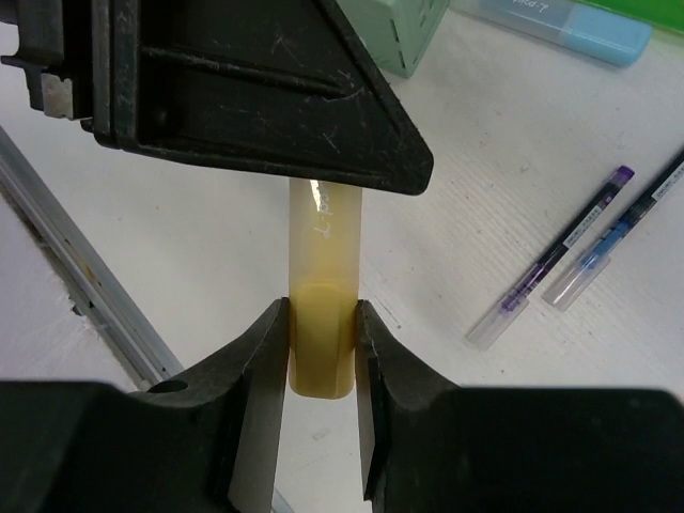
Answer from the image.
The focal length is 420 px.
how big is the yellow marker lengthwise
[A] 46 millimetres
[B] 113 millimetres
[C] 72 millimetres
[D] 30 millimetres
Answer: [C] 72 millimetres
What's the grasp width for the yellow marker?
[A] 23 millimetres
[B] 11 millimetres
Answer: [A] 23 millimetres
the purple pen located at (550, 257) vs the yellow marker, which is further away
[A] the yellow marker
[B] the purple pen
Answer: [B] the purple pen
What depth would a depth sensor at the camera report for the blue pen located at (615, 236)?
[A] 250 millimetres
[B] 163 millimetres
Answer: [A] 250 millimetres
